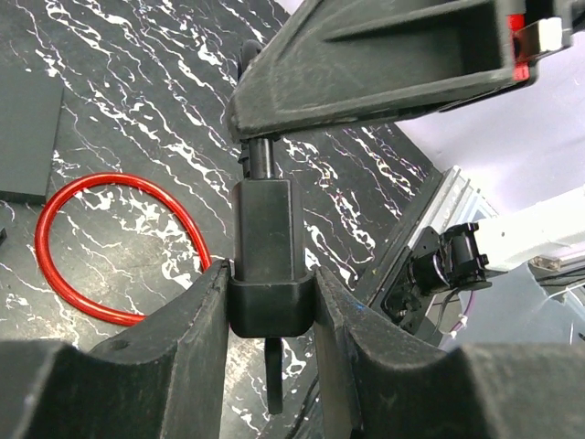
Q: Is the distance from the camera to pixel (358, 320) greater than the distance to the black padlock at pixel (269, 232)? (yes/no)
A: no
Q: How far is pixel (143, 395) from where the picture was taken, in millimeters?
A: 51 millimeters
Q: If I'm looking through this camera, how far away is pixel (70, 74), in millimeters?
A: 501 millimeters
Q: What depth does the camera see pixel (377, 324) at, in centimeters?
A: 8.8 centimeters
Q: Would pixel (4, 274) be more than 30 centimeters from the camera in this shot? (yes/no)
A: yes
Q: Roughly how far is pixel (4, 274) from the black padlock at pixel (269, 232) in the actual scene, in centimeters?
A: 38.9 centimeters
